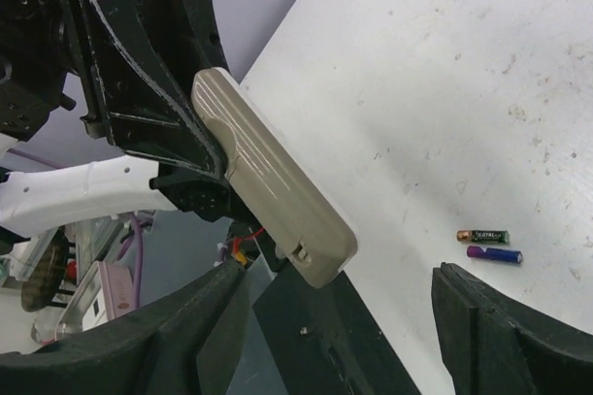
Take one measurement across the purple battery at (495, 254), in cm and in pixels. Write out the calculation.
True span ≈ 4.4 cm
Endpoints: (467, 251), (522, 258)
Span in pixels = √((522 - 467)² + (258 - 251)²) = 55 px
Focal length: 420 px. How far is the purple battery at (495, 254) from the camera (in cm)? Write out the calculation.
Distance = focal length × true span / span in pixels = 420 × 4.4 / 55 = 33.6 cm
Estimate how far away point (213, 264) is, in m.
0.62
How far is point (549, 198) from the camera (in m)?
0.33
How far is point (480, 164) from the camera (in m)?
0.38
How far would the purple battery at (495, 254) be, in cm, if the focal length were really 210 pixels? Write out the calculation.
Distance = focal length × true span / span in pixels = 210 × 4.4 / 55 = 16.8 cm
